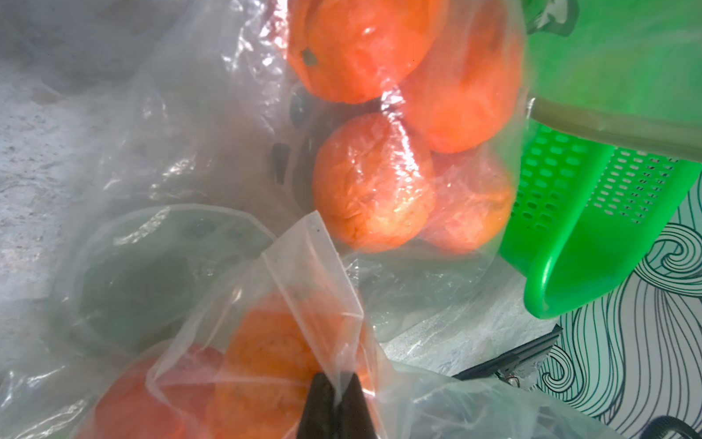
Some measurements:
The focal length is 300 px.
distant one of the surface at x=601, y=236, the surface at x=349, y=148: The surface at x=601, y=236.
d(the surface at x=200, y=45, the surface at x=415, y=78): 9.2cm.
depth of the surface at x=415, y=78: 12.0cm.
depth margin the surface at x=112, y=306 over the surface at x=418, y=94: 2.1cm.
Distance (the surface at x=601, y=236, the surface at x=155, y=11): 44.8cm.
